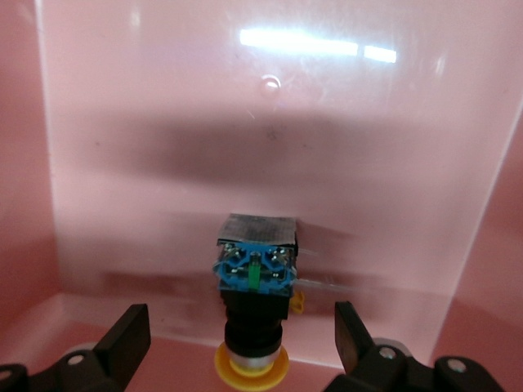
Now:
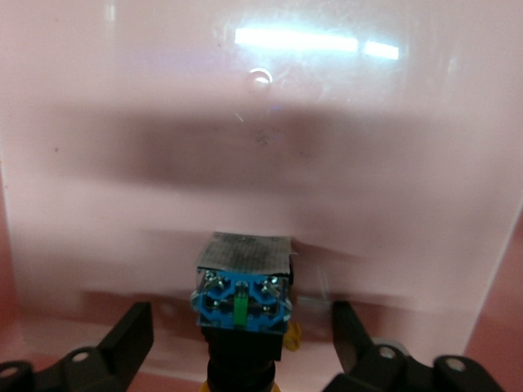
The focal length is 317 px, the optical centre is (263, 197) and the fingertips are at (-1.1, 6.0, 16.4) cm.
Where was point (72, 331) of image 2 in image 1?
[104, 304]
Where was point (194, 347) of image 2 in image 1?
[211, 316]
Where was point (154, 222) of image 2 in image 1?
[179, 207]
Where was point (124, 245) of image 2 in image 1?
[152, 228]
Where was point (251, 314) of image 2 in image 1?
[262, 279]
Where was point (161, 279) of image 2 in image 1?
[183, 257]
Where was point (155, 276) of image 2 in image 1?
[178, 255]
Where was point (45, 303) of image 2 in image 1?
[81, 279]
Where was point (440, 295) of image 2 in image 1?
[421, 275]
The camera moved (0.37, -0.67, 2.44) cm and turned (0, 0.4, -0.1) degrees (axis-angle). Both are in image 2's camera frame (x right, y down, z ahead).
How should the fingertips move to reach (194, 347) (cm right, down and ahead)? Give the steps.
Match in image 1: (211, 316)
Lens distortion: small
With the camera's turn undone = (211, 316) rotated by (0, -0.4, 0.1) degrees = (209, 316)
Parallax in y = 316 - 347 = -31 px
Pixels from centre = 316 - 197 = 119 px
Depth = (focal length * move down - pixels from centre * move ahead) / parallax = (317 * (-0.67) - 119 * 2.44) / (-31) = (-212.39 - 290.36) / (-31) = -502.75 / (-31) = 16.2 cm
Right of the camera = (x - centre x) * depth / focal length = (194 - 263) * 16.2 / 317 = -3.5 cm
Down from the camera = (y - centre y) * depth / focal length = (347 - 197) * 16.2 / 317 = 7.7 cm
Offset = (right, down, depth) - fingertips = (-3.5, 7.7, 16.2) - (-1.1, 6.0, 16.4) = (-2.4, 1.7, -0.2) cm
Between the fingers? maybe
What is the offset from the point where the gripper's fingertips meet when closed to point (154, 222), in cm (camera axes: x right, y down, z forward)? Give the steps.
Match in image 1: (179, 207)
Lens distortion: small
With the camera's turn undone = (179, 207) rotated by (0, -0.4, 0.1) degrees = (177, 207)
Parallax in x = 177 - 154 = 23 px
Pixels from centre = 177 - 263 = -86 px
Depth = (focal length * move right - pixels from centre * move ahead) / parallax = (317 * 0.37 - (-86) * 2.44) / 23 = (117.29 - (-209.84)) / 23 = 327.13 / 23 = 14.2 cm
Right of the camera = (x - centre x) * depth / focal length = (154 - 263) * 14.2 / 317 = -4.9 cm
Down from the camera = (y - centre y) * depth / focal length = (222 - 197) * 14.2 / 317 = 1.1 cm
Offset = (right, down, depth) - fingertips = (-4.9, 1.1, 14.2) - (-1.1, 6.0, 16.4) = (-3.8, -4.9, -2.2) cm
Between the fingers? no
